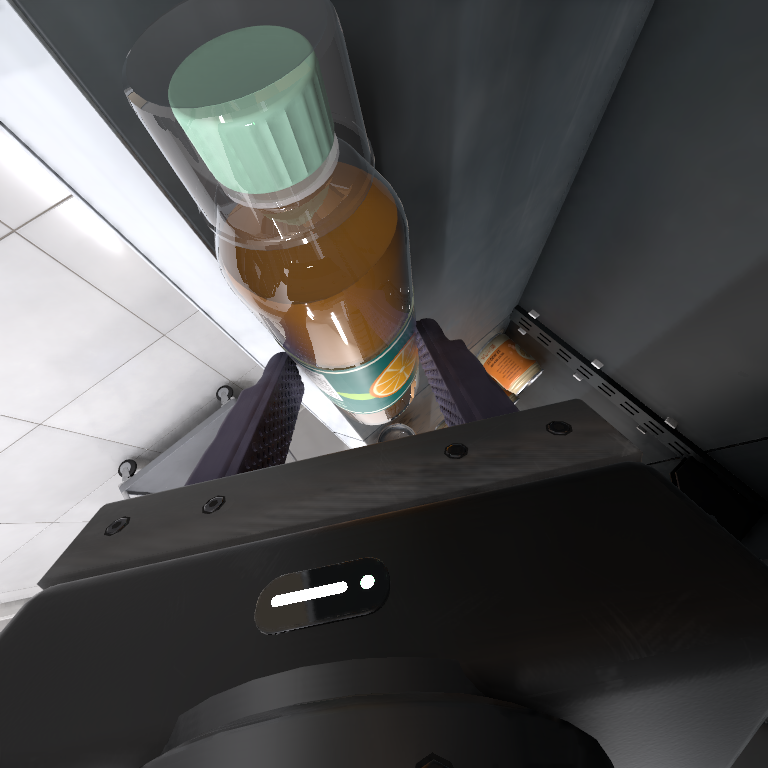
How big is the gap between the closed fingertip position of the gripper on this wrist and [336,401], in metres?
0.031

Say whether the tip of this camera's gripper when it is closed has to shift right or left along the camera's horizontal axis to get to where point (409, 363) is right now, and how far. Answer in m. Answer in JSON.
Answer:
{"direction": "right", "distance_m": 0.028}

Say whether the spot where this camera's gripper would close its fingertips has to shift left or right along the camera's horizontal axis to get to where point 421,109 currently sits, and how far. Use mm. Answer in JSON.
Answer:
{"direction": "right", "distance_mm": 31}

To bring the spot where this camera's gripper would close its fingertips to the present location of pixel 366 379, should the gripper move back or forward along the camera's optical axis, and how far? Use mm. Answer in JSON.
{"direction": "back", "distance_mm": 26}

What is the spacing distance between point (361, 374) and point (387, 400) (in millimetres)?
49

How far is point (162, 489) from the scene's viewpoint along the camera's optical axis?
2109 millimetres

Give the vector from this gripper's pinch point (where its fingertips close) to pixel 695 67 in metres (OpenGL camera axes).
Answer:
(0.212, 0.186, -0.035)

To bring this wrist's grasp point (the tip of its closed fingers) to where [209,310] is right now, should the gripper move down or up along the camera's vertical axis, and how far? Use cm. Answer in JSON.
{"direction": "up", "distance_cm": 2.8}

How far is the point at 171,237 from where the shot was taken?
0.445 ft

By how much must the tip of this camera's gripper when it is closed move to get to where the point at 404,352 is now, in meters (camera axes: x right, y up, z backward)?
(0.024, 0.000, 0.019)

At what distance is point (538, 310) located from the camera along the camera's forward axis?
1.625ft

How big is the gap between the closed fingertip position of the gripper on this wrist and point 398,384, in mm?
27

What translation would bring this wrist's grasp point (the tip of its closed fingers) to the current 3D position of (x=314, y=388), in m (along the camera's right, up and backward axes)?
(-0.044, -0.019, -0.107)

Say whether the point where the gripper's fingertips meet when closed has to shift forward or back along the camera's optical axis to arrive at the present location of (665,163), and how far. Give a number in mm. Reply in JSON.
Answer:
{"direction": "forward", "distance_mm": 80}

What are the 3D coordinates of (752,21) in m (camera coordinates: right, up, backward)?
(0.204, 0.201, -0.191)

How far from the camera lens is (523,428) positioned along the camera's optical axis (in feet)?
0.231

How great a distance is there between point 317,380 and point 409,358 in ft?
0.159

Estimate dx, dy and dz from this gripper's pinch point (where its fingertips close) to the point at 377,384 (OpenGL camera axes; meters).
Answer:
(0.011, -0.015, 0.015)

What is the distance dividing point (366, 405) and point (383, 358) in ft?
0.162

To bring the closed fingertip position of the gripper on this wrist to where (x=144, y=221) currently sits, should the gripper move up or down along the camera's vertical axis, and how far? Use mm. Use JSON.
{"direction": "up", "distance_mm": 47}
